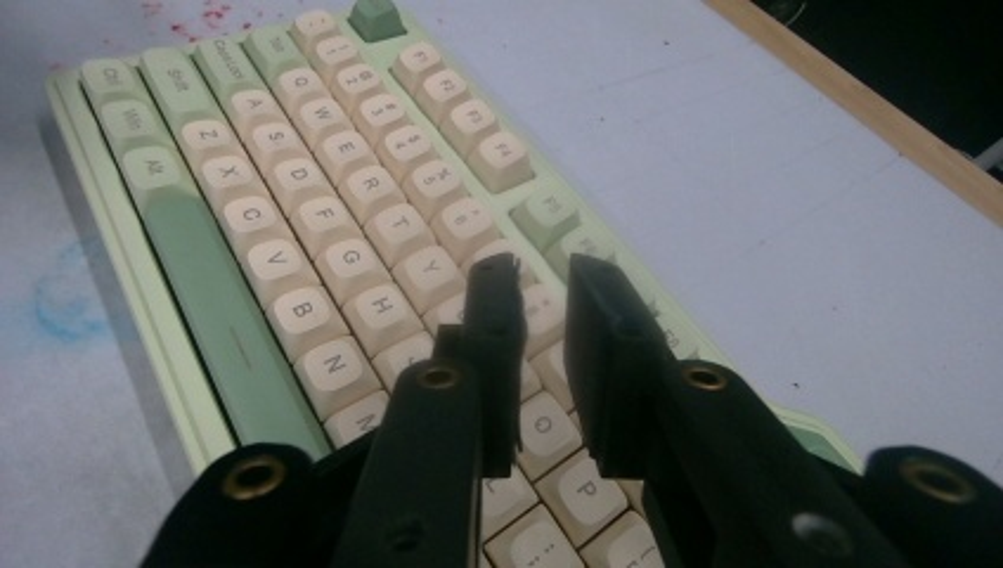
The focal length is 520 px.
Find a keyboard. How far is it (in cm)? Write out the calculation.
Location: (308, 169)
Edges: (191, 466), (543, 156)
Apparent span = √((543 − 191)² + (466 − 156)²) = 469 px
Real span ≈ 14.5 cm
Depth = focal length × real span ÷ apparent span = 520 × 14.5 ÷ 469 = 16.1 cm
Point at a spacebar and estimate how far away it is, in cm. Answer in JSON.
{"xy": [270, 415], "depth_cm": 12.5}
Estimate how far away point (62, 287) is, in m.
0.160
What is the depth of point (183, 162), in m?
0.167
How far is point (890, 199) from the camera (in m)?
0.280
